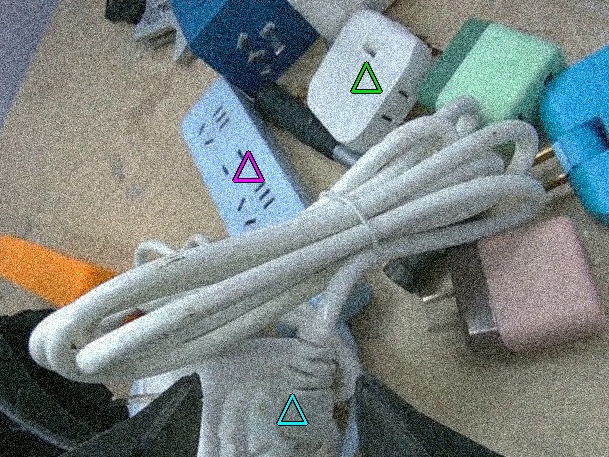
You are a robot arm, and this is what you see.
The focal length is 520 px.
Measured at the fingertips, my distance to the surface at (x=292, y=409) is 1.0in.
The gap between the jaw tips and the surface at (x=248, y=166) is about 6.3in.
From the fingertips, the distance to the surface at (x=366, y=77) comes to 6.5in.
